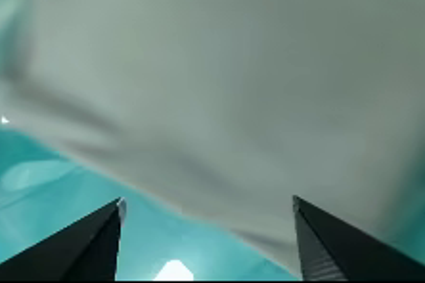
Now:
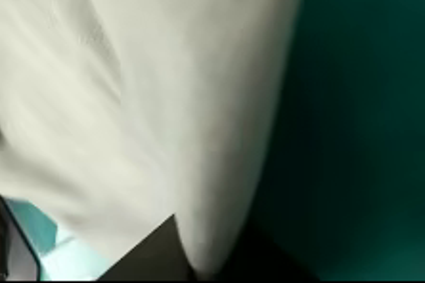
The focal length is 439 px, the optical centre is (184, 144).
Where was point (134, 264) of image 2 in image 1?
on the gripper
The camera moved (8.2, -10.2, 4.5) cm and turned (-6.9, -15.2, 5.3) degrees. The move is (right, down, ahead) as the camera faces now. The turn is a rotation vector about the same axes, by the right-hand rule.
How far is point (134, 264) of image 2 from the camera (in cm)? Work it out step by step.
Match in image 1: it moves with the camera, so can't triangulate
Depth by eye ≈ 11.2 cm
